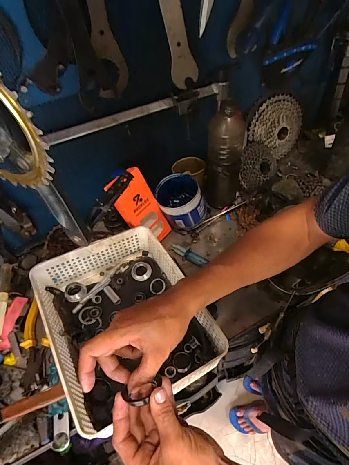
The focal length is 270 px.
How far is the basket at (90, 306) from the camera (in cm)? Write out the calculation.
Edges: (82, 247), (176, 394)
Real span ≈ 33.2 cm
Span in the image = √((176 − 82)² + (394 − 247)²) = 174 px
Distance from the camera = focal length × real span ÷ span in the image = 270 × 33.2 ÷ 174 = 51.5 cm
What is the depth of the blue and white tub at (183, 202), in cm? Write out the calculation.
Edges: (168, 175), (196, 227)
Real span ≈ 14.5 cm
Span in the image = √((196 − 168)² + (227 − 175)²) = 59 px
Distance from the camera = focal length × real span ÷ span in the image = 270 × 14.5 ÷ 59 = 66.4 cm
